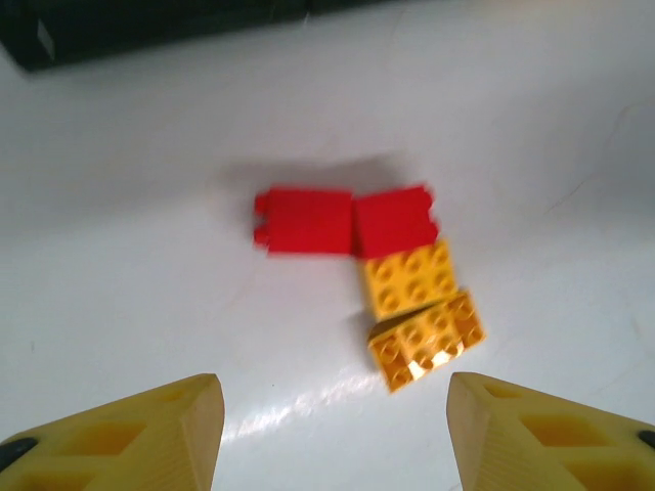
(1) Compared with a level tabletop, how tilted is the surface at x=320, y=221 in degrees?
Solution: 1°.
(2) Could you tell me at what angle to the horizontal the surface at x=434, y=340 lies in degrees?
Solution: 0°.
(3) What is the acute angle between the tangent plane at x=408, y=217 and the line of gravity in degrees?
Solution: 89°.
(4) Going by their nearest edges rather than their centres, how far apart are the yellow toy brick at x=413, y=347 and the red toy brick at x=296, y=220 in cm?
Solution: 4.8 centimetres.
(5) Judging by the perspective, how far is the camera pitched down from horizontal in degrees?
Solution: 76°.
